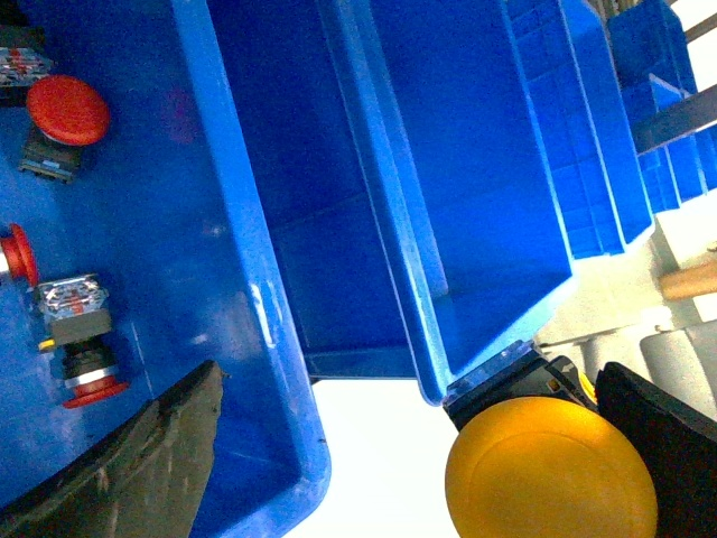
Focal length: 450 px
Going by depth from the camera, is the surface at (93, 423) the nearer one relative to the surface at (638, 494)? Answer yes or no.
No
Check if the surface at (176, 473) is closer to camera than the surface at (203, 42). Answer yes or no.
Yes
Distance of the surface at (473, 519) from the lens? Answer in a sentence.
The camera is 3.8 inches from the surface at (473, 519).
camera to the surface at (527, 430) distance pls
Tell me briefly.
3.7 inches, roughly.
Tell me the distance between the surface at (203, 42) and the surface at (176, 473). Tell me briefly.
Roughly 6.5 inches in a straight line.
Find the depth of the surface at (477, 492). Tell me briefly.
Depth: 3.8 inches.
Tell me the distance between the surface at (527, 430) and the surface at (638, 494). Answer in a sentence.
That's roughly 0.8 inches.
